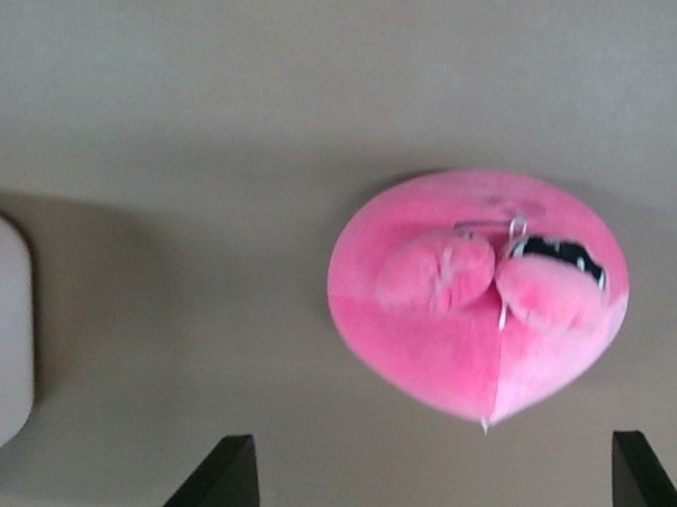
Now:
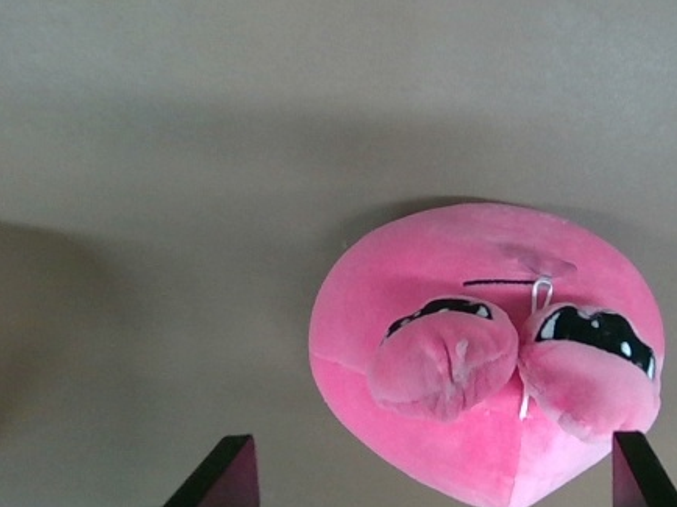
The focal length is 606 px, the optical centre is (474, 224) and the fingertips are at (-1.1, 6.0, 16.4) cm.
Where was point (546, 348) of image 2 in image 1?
[516, 261]
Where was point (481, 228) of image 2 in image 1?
[469, 185]
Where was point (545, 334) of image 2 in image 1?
[516, 253]
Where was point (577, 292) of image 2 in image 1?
[548, 230]
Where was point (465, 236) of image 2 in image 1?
[456, 190]
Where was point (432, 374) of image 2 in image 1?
[425, 276]
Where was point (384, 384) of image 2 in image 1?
[388, 288]
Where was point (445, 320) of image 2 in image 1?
[436, 238]
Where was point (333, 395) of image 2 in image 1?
[347, 325]
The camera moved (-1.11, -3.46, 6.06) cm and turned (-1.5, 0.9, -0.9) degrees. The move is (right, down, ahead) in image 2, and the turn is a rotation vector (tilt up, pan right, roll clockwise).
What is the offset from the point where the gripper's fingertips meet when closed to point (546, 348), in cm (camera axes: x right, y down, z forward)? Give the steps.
Same point in image 1: (516, 261)
Lens distortion: small
Without the rotation = (516, 261) rotated by (1.5, -0.9, 0.9) degrees = (506, 246)
Shift in y = 246 − 348 = -102 px
Pixels from centre = 246 − 224 = 22 px
Depth = (focal length × move down − pixels from centre × move ahead) ÷ shift = (606 × (-3.46) − 22 × 6.06) ÷ (-102) = (-2096.76 − 133.32) ÷ (-102) = -2230.08 ÷ (-102) = 21.9 cm
Right of the camera = (x − centre x) × depth ÷ focal length = (546 − 474) × 21.9 ÷ 606 = 2.6 cm
Down from the camera = (y − centre y) × depth ÷ focal length = (348 − 224) × 21.9 ÷ 606 = 4.5 cm
From the fingertips = (right, down, depth) − fingertips = (2.6, 4.5, 21.9) − (-1.1, 6.0, 16.4) = (3.7, -1.5, 5.5) cm
Is that point where the fingertips would close? no
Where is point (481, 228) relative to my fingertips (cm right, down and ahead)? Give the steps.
Same point in image 1: (469, 185)
Lens distortion: small
Without the rotation = (469, 185) rotated by (1.5, -0.9, 0.9) degrees = (460, 169)
Shift in y = 169 − 228 = -59 px
Pixels from centre = 169 − 224 = -55 px
Depth = (focal length × move down − pixels from centre × move ahead) ÷ shift = (606 × (-3.46) − (-55) × 6.06) ÷ (-59) = (-2096.76 − (-333.3)) ÷ (-59) = -1763.46 ÷ (-59) = 29.9 cm
Right of the camera = (x − centre x) × depth ÷ focal length = (481 − 474) × 29.9 ÷ 606 = 0.3 cm
Down from the camera = (y − centre y) × depth ÷ focal length = (228 − 224) × 29.9 ÷ 606 = 0.2 cm
From the fingertips = (right, down, depth) − fingertips = (0.3, 0.2, 29.9) − (-1.1, 6.0, 16.4) = (1.4, -5.8, 13.5) cm
Is that point where the fingertips would close? no
